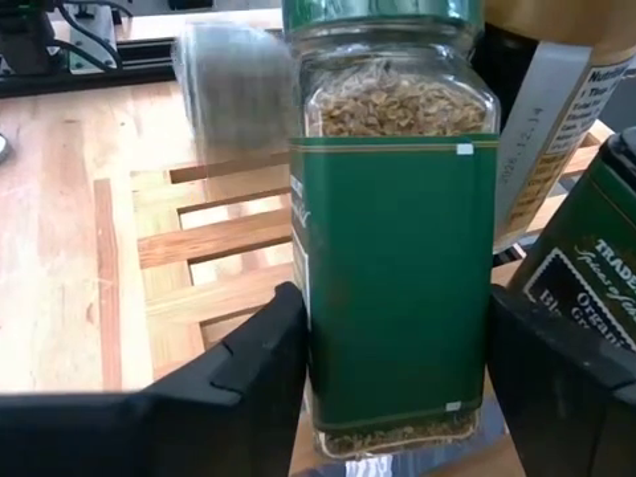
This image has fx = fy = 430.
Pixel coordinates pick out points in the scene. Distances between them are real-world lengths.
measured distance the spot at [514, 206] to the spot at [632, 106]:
92.5 inches.
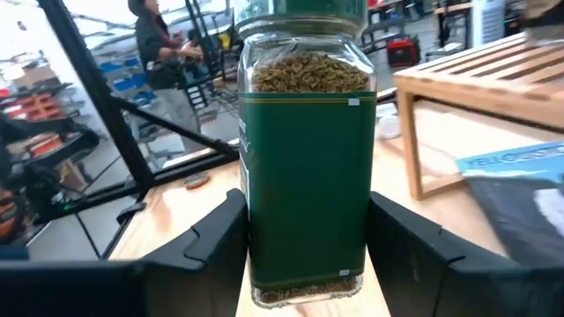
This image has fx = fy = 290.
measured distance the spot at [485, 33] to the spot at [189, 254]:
93.0 inches.
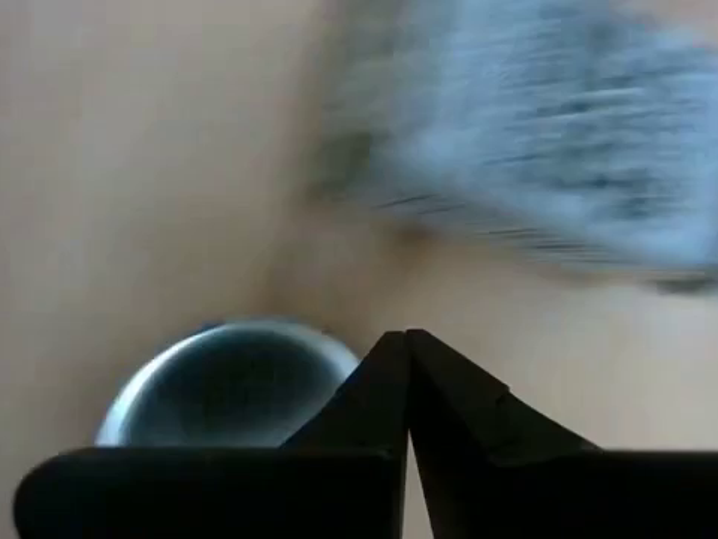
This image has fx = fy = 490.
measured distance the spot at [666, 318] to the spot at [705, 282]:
0.8 inches.
